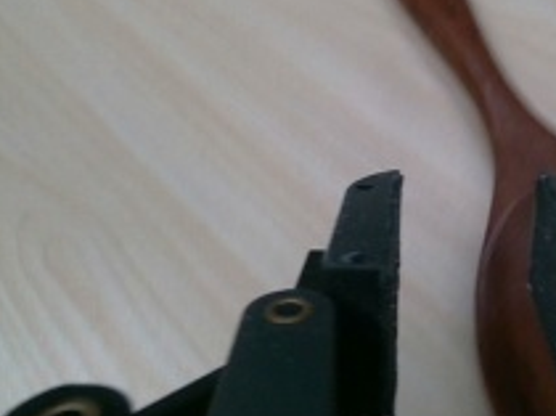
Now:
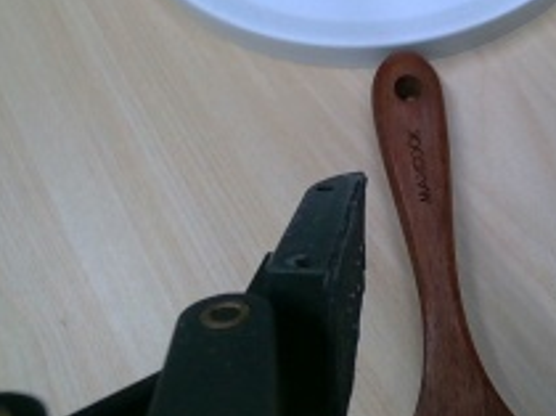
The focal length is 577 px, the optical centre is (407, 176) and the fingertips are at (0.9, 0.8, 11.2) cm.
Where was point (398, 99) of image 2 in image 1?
out of view
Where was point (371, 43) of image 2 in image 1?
out of view
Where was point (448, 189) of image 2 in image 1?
[469, 12]
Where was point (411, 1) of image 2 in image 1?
out of view
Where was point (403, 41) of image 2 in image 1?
out of view
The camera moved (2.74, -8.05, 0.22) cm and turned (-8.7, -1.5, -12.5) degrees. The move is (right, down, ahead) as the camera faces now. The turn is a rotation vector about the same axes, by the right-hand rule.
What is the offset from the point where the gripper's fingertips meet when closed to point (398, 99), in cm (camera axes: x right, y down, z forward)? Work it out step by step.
In image 1: out of view, so can't triangulate
Depth by eye ≈ 19.0 cm
Right of the camera = (x - centre x) · depth / focal length = (398 - 407) · 19.0 / 577 = -0.3 cm
Down from the camera = (y - centre y) · depth / focal length = (99 - 176) · 19.0 / 577 = -2.5 cm
From the fingertips = (right, down, depth) - fingertips = (-0.3, -2.5, 19.0) - (0.9, 0.8, 11.2) = (-1.2, -3.3, 7.8) cm
Between the fingers? no
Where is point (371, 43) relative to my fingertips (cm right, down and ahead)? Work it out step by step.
In image 1: out of view, so can't triangulate
Depth by eye ≈ 19.9 cm
Right of the camera = (x - centre x) · depth / focal length = (371 - 407) · 19.9 / 577 = -1.2 cm
Down from the camera = (y - centre y) · depth / focal length = (43 - 176) · 19.9 / 577 = -4.6 cm
From the fingertips = (right, down, depth) - fingertips = (-1.2, -4.6, 19.9) - (0.9, 0.8, 11.2) = (-2.1, -5.4, 8.7) cm
Between the fingers? no
